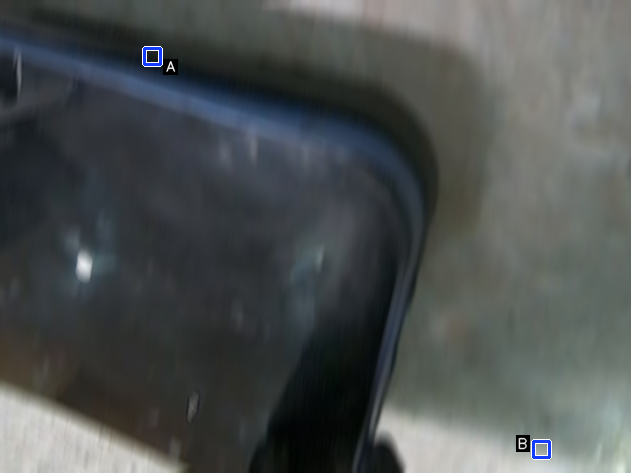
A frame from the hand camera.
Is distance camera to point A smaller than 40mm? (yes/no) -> No.
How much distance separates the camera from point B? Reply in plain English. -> Roughly 104mm.
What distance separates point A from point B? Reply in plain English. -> Roughly 86mm.
